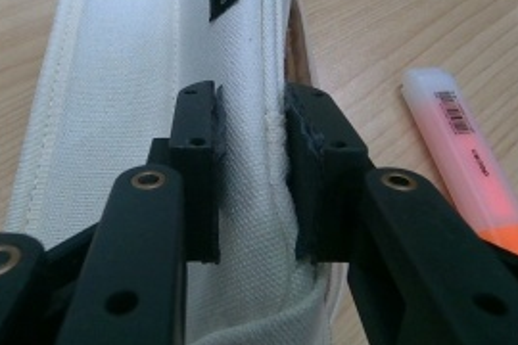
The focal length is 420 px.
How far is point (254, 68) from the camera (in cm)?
11.6
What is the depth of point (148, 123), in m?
0.176
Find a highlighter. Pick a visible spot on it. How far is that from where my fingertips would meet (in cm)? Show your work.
Where the fingertips would meet: pixel (261, 132), depth ≈ 11.2 cm
Highlighter: pixel (488, 206), depth ≈ 16.7 cm
Forward = object depth − fingertip depth = 16.7 − 11.2 = 5.5 cm
Right of the fingertips ≈ 9.7 cm
Down from the fingertips ≈ 3.1 cm
Straight-line distance = √(forward² + right² + down²) = √(5.5² + 9.7² + 3.1²) = 11.6 cm
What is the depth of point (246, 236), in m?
0.095
